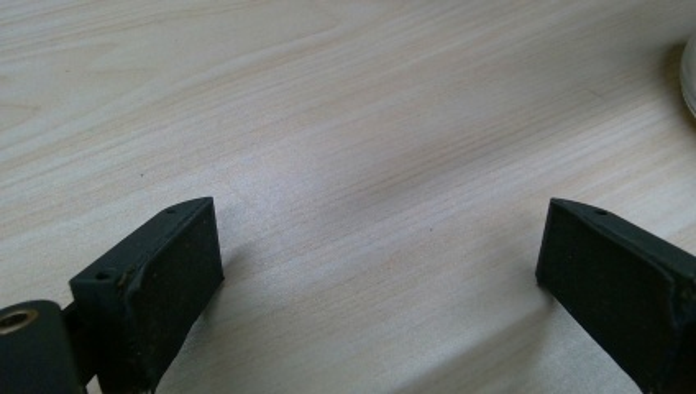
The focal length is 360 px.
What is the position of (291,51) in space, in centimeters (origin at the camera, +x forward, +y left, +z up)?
(14.0, 2.2, 5.7)

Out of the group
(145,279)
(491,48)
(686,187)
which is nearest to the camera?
(145,279)

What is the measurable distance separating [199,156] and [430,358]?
94 millimetres

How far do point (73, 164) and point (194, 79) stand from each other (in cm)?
5.0

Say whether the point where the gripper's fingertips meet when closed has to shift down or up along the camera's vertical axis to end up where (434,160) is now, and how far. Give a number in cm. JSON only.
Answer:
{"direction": "up", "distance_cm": 2.0}

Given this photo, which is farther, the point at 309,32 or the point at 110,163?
the point at 309,32

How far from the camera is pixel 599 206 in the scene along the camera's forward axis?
0.363ft

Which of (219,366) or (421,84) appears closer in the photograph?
(219,366)

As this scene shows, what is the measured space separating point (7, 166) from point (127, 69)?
51 mm

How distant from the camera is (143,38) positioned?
0.471ft

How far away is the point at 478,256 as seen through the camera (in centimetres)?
10.3

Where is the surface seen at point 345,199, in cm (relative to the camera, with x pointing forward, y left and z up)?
(11.2, 0.1, -0.1)

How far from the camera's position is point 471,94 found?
0.131 m

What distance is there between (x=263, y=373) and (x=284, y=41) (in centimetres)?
11.9

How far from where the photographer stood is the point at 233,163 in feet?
0.386

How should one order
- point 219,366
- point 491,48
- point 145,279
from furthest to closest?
point 491,48, point 219,366, point 145,279

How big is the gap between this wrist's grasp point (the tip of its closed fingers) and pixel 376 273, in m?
0.019

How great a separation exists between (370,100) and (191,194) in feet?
0.227

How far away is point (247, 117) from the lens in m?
0.126

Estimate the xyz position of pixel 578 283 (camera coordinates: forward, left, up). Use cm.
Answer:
(7.7, -5.0, -1.9)

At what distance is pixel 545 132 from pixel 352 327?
0.093 m

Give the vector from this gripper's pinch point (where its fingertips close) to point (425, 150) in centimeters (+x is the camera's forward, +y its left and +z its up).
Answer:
(0.6, -1.7, 2.3)

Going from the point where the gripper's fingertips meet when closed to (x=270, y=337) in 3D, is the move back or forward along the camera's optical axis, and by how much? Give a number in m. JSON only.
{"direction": "back", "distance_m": 0.020}

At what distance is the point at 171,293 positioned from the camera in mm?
69

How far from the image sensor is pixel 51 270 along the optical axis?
4.00 inches

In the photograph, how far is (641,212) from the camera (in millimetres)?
110

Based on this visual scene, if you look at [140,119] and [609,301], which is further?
[140,119]
